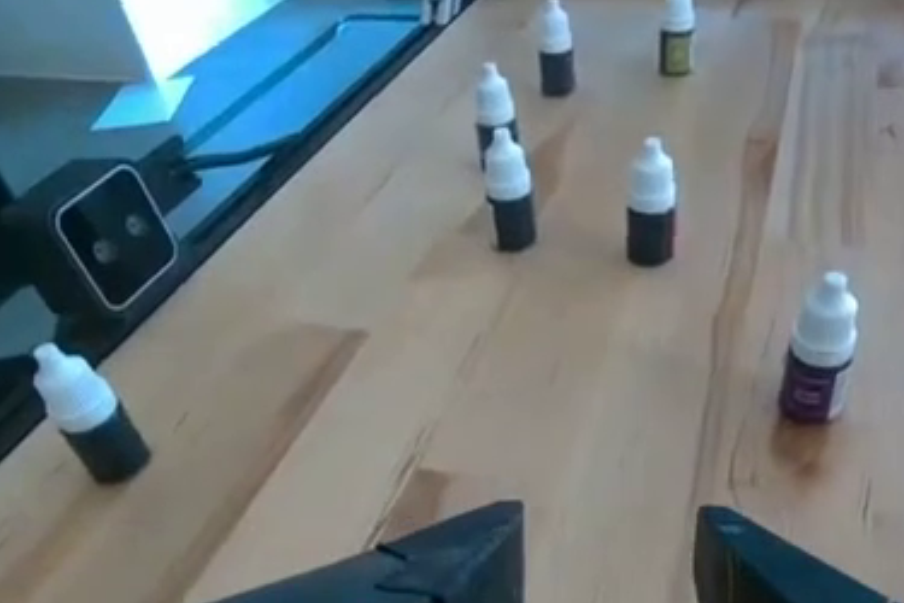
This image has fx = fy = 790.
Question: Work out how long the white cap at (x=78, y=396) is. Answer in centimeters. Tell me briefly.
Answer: 2.6cm, roughly.

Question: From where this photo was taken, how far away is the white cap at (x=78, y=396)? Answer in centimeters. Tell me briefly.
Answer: Maybe 22.5cm.

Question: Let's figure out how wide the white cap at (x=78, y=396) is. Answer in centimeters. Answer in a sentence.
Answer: I'd put it at 1.7cm.

